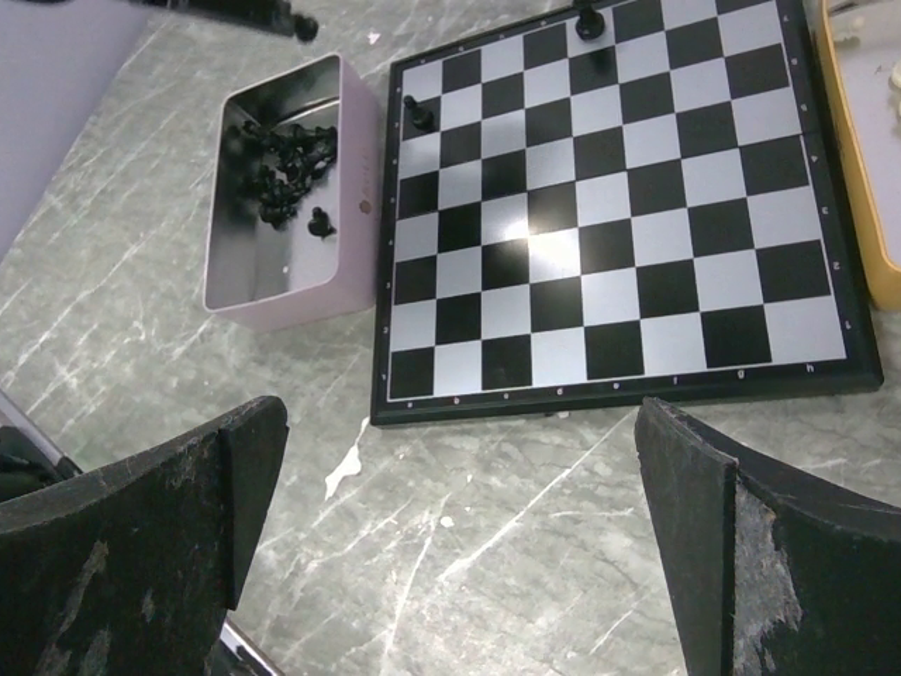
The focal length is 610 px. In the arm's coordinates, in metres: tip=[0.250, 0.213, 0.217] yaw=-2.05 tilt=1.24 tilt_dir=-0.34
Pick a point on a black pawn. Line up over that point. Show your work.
Black pawn: at (424, 119)
Spot straight below the gripper: (618, 490)
Gap right in the image ≈ -0.115 m
Gap up in the image ≈ 0.262 m
Image right, in the arm's axes = (cos(yaw), sin(yaw)) = (cos(-2.05), sin(-2.05)) = (-0.461, -0.887)
Image up, in the arm's axes = (-sin(yaw), cos(yaw)) = (0.887, -0.461)
Move = gap right × image right + gap up × image up = -0.115 × (-0.461, -0.887) + 0.262 × (0.887, -0.461) = (0.285, -0.019) m
Target = tip + move = (0.250, 0.213) + (0.285, -0.019) = (0.535, 0.194) m
Length of the move = √(0.285² + (-0.019)²) = 0.286 m
Lined up already (within 0.02 m)? 0.286 ≥ 0.02, so no
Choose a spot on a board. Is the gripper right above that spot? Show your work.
Board: at (618, 257)
Spot straight below the gripper: (618, 490)
Gap right in the image ≈ 0.014 m
Gap up in the image ≈ 0.129 m
Image right, in the arm's axes = (cos(yaw), sin(yaw)) = (cos(-2.05), sin(-2.05)) = (-0.461, -0.887)
Image up, in the arm's axes = (-sin(yaw), cos(yaw)) = (0.887, -0.461)
Move = gap right × image right + gap up × image up = 0.014 × (-0.461, -0.887) + 0.129 × (0.887, -0.461) = (0.108, -0.072) m
Target = tip + move = (0.250, 0.213) + (0.108, -0.072) = (0.358, 0.141) m
Length of the move = √(0.108² + (-0.072)²) = 0.130 m
Lined up (within 0.02 m)? 0.130 ≥ 0.02, so no
